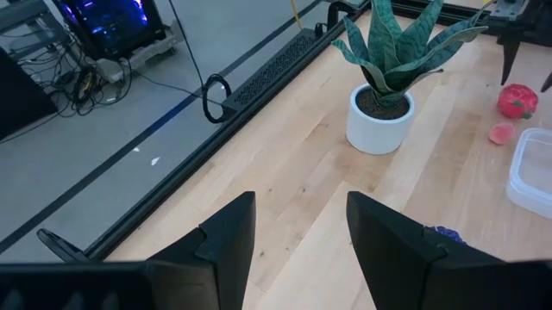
* **the white pot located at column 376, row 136 distance from fingertips:** 34cm.
